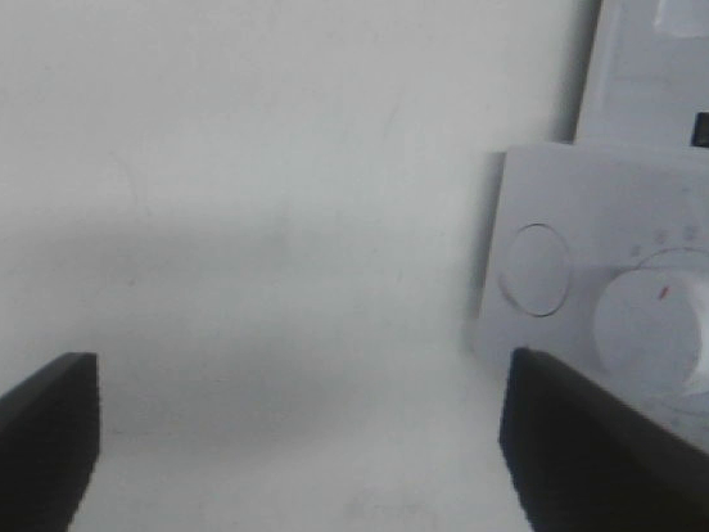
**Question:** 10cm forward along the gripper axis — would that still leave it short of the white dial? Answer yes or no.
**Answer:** No

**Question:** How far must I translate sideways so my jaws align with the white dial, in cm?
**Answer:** 10.3cm to the right

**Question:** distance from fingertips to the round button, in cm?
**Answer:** 16.3cm

